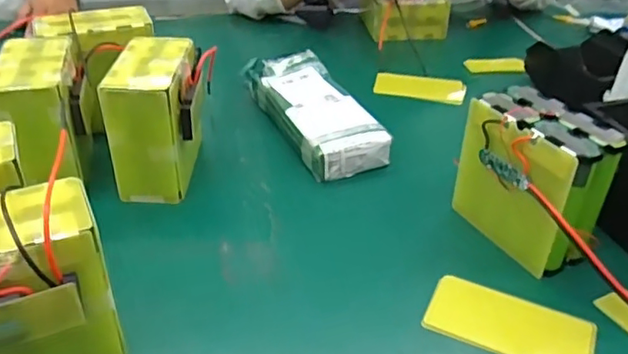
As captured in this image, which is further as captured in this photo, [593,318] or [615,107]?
[615,107]

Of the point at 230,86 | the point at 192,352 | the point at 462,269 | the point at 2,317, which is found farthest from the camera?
the point at 230,86

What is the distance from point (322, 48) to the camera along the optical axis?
105.8cm

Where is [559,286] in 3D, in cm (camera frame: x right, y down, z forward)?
(24.0, 10.7, 56.5)

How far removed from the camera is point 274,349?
1.615ft

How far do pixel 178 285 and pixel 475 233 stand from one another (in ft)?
1.039

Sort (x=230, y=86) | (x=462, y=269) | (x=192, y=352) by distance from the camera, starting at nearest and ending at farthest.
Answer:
(x=192, y=352) → (x=462, y=269) → (x=230, y=86)

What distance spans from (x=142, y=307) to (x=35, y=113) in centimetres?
23.7

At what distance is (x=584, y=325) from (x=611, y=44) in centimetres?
55.0

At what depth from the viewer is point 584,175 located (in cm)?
50.1

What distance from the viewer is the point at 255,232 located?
0.619 m

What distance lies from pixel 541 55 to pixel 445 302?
509 mm

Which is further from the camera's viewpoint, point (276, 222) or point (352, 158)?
point (352, 158)

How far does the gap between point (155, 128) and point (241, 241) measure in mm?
149

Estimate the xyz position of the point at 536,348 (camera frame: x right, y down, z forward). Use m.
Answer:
(0.194, 0.151, 0.504)

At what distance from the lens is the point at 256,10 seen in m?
1.111

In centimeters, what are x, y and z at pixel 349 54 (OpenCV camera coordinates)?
(6.5, -22.2, 104.2)

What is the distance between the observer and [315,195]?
26.67 inches

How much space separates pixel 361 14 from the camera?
1.146 metres

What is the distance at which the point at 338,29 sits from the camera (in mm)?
1142

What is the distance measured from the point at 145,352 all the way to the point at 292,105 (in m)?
0.385

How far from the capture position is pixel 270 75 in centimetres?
84.0

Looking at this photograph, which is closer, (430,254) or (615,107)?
(430,254)
